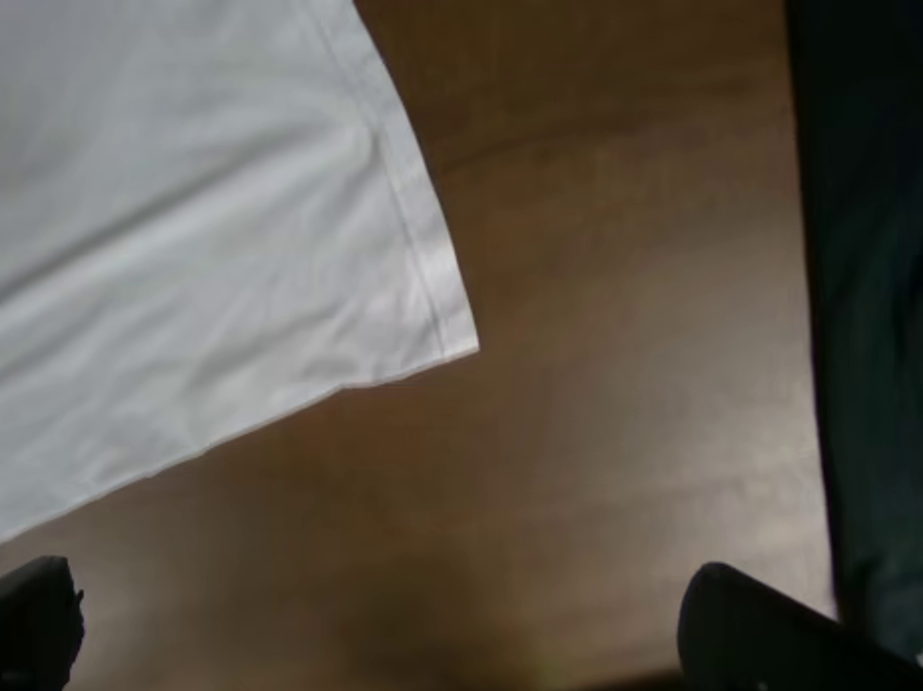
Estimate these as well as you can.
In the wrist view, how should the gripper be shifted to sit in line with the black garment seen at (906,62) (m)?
right 0.235 / up 0.072
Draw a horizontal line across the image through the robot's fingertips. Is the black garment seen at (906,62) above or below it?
above
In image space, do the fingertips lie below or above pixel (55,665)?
above
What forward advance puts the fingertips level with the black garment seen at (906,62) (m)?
0.246
